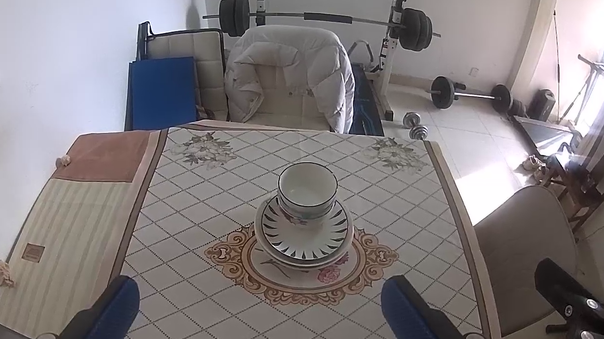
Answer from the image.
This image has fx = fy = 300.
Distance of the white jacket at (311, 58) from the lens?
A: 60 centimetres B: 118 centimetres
B: 118 centimetres
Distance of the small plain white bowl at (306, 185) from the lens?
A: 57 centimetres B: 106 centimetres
A: 57 centimetres
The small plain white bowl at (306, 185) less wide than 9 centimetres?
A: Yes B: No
B: No
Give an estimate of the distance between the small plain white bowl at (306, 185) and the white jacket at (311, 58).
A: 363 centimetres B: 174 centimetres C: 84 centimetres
C: 84 centimetres
